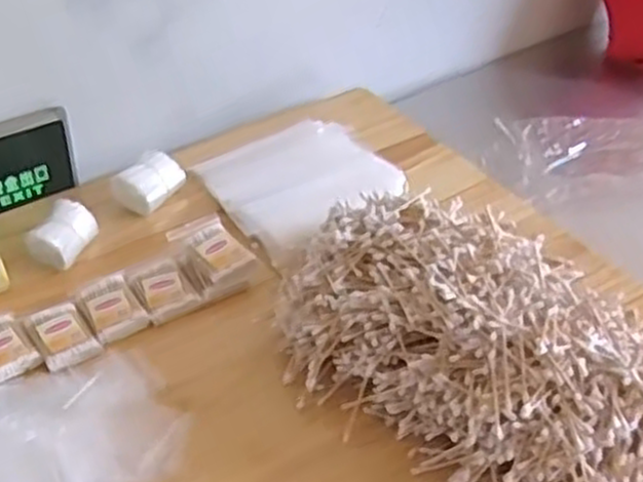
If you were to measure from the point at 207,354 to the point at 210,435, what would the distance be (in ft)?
0.29

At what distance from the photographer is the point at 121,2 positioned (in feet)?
3.04

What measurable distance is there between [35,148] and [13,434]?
39.4cm

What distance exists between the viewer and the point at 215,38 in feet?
3.36

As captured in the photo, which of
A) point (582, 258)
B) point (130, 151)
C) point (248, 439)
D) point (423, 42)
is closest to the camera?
point (248, 439)

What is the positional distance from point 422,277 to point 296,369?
0.15 metres

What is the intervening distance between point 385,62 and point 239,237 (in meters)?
0.48

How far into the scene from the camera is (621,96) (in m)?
1.44

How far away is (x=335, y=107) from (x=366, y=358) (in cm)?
53.8

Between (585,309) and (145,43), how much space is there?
58.4cm

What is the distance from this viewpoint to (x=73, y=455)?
25.78 inches

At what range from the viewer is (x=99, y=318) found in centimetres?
78.7

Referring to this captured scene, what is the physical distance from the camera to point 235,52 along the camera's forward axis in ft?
3.48

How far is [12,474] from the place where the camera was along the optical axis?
2.049 feet

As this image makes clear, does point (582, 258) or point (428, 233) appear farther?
point (582, 258)

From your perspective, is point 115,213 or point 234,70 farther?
point 234,70

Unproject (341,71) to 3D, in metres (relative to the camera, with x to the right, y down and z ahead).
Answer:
(0.027, -0.247, 1.206)

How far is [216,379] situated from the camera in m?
0.74

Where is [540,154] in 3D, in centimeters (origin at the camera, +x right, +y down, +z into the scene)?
(29.5, -11.6, 114.3)

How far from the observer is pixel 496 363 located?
655 mm

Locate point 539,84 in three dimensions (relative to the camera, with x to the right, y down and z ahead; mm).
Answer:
(380, -273, 1489)

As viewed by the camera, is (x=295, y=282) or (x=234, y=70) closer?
(x=295, y=282)

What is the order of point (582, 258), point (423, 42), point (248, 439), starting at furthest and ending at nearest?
point (423, 42)
point (582, 258)
point (248, 439)
